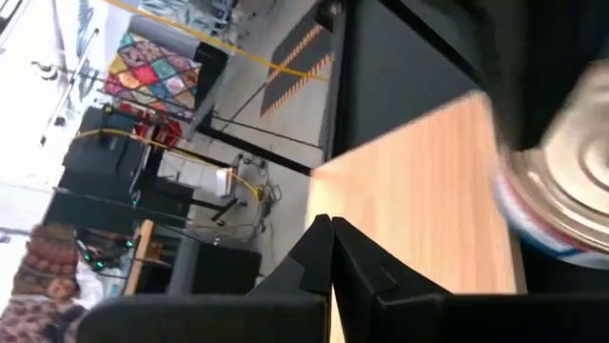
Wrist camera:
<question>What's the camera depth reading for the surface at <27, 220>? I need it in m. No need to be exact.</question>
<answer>approx. 2.7 m</answer>
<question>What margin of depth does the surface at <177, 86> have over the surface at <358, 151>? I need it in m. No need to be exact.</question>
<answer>approx. 1.1 m</answer>
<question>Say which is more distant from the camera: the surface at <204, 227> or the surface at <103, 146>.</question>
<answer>the surface at <204, 227></answer>
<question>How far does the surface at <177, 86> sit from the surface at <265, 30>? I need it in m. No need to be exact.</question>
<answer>approx. 3.3 m</answer>
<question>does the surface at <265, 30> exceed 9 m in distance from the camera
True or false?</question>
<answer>false</answer>
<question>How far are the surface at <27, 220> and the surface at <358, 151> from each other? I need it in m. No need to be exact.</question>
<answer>approx. 3.6 m</answer>
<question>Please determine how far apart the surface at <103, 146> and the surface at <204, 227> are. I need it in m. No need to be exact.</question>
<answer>approx. 1.2 m</answer>
